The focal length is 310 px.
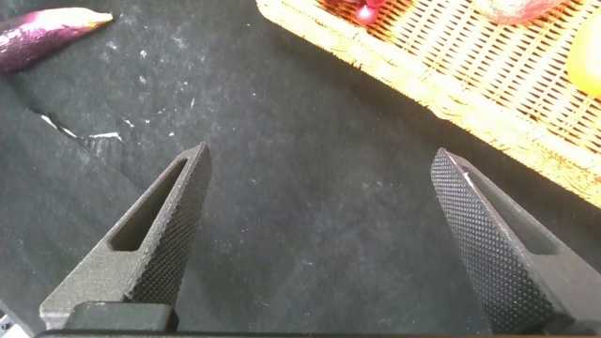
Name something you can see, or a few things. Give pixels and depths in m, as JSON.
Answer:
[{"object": "eggplant", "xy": [42, 38], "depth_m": 0.342}]

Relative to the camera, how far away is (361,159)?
0.276 metres

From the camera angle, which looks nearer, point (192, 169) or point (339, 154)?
point (192, 169)

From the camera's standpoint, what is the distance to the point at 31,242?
36.8 centimetres

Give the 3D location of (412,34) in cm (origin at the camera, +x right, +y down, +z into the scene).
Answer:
(10.1, -12.1, 26.7)

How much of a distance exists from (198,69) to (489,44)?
0.897ft

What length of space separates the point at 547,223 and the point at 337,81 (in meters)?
0.208

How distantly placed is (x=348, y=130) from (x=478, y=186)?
0.626 ft

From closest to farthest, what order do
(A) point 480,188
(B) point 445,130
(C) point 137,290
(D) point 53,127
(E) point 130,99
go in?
(C) point 137,290, (A) point 480,188, (B) point 445,130, (E) point 130,99, (D) point 53,127

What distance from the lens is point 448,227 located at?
256 mm

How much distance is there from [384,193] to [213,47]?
0.228 meters

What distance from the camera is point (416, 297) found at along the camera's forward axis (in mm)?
260

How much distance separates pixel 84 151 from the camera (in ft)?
1.154

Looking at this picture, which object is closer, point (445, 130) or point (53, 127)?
point (445, 130)

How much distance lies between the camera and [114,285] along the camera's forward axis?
0.228 ft

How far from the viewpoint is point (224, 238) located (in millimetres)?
307

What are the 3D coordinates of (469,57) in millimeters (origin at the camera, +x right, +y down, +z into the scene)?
(144, -96, 255)

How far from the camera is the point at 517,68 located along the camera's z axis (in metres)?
0.245
